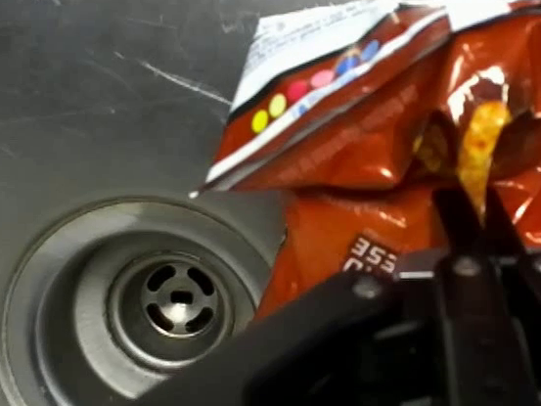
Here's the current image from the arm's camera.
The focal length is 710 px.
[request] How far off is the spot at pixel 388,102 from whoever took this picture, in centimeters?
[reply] Approximately 15.0 cm.
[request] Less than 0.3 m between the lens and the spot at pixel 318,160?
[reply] yes
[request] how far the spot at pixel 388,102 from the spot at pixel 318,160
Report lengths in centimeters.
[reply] About 2.2 cm.
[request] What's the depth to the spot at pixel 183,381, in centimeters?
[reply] It's 9.9 cm away.
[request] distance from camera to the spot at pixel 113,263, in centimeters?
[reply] Roughly 30.4 cm.
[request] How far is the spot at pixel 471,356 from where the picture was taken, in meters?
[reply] I'd estimate 0.093 m.
